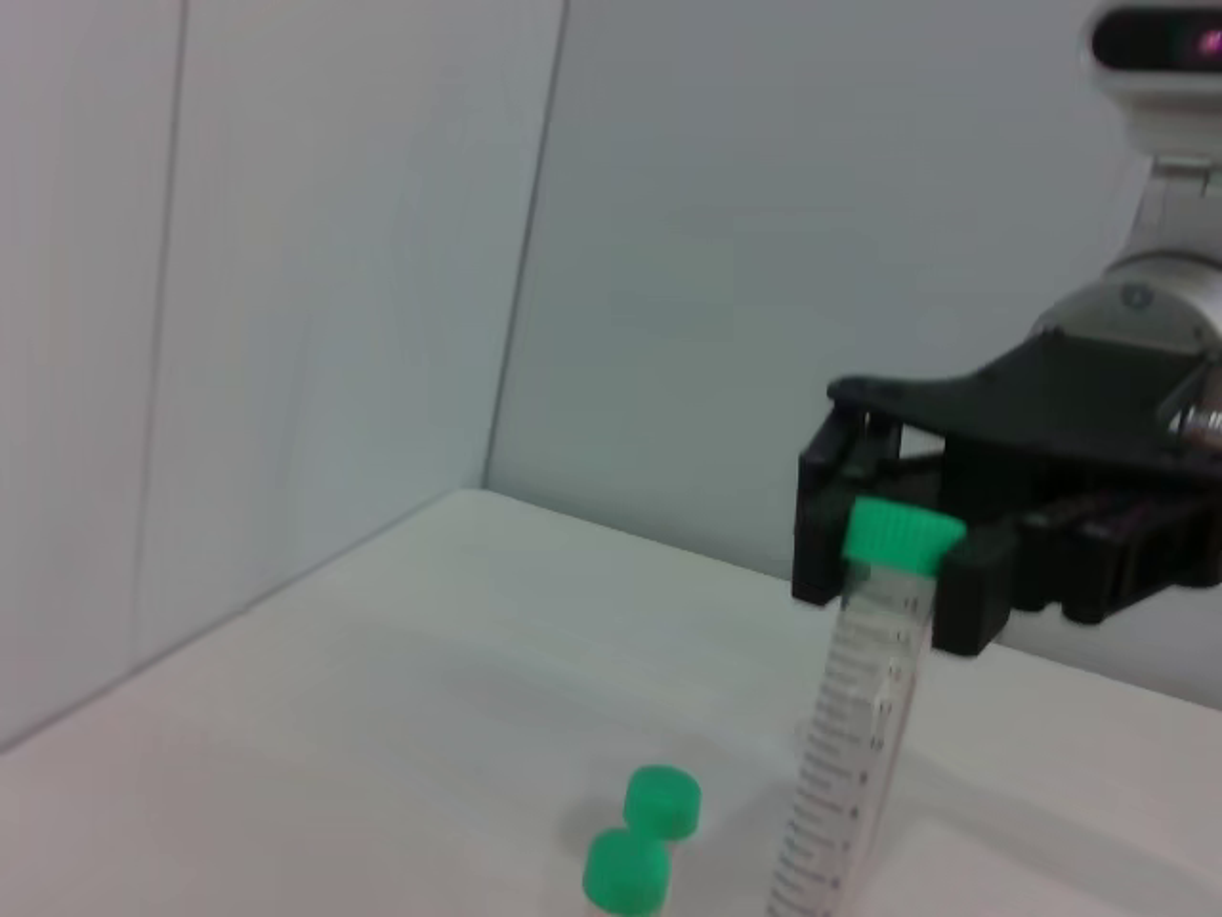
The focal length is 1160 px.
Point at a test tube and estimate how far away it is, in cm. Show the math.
Pixel: (625, 883)
Endpoints: (585, 873), (669, 873)
Size in the image = 669 − 585 = 84 px
Actual size ≈ 2.1 cm
Depth = focal length × actual size / size in the image = 1160 × 2.1 / 84 = 29.0 cm
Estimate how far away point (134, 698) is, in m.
0.521
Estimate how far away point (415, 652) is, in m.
0.615
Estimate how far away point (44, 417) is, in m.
0.432
